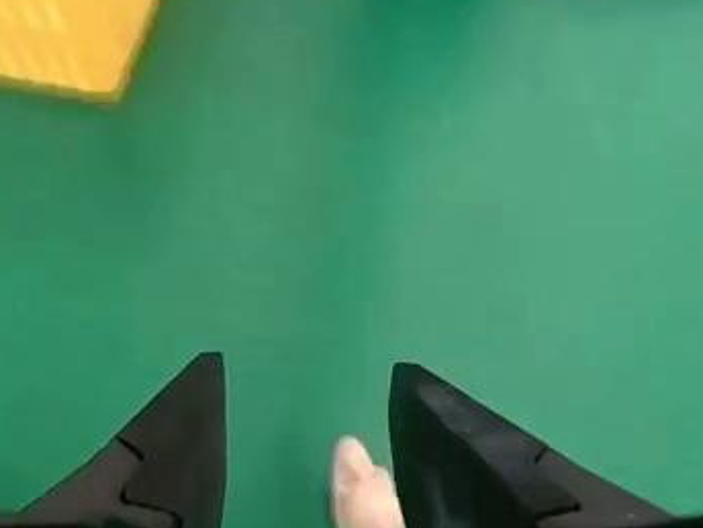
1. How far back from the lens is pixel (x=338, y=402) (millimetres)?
Estimated at 166 mm.
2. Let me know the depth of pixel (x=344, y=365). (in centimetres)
Estimated at 17.2 cm.
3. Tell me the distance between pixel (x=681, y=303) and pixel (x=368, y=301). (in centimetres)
I'd say 8.8 cm.
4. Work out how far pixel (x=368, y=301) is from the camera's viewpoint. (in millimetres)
The depth is 182 mm.
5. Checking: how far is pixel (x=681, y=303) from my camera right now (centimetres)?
Close to 19.9 cm.
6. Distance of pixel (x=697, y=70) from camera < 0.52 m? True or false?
true
